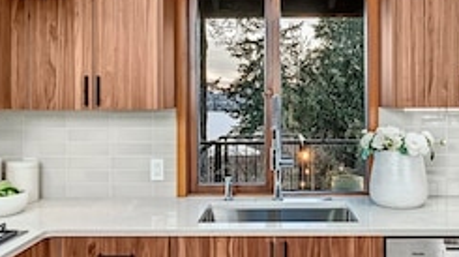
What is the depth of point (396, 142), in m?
3.299
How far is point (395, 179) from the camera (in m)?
3.305
